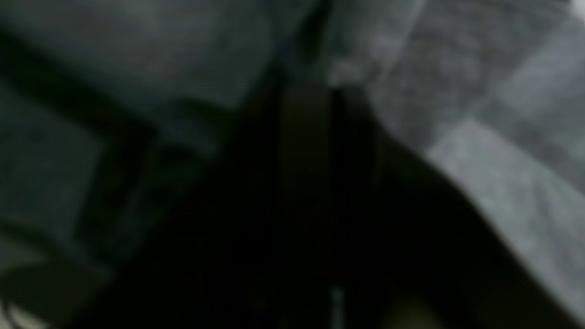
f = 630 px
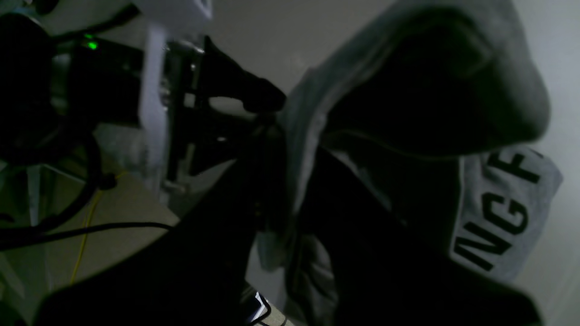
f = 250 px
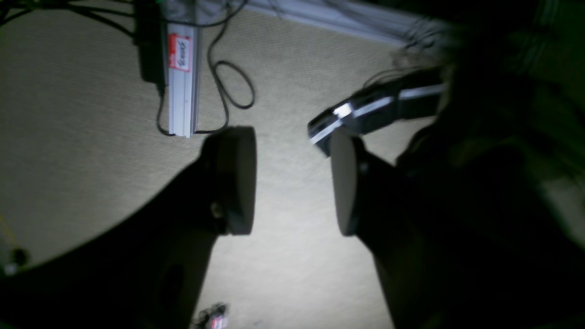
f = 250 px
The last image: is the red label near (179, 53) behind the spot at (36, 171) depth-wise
No.
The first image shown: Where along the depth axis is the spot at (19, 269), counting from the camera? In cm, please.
Around 17.5 centimeters.
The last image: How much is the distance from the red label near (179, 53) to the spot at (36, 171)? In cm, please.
Approximately 75.4 centimeters.
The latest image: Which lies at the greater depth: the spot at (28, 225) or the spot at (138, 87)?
It's the spot at (28, 225).
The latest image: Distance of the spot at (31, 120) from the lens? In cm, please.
About 79.7 centimeters from the camera.
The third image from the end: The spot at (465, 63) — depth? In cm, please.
19.0 centimeters from the camera.
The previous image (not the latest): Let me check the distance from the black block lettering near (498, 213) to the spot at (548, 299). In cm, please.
roughly 7.7 centimeters
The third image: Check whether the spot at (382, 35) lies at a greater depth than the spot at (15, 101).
No.
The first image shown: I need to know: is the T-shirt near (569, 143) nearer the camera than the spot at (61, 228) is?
No.
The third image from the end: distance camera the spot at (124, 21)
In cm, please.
Maybe 17.0 centimeters.
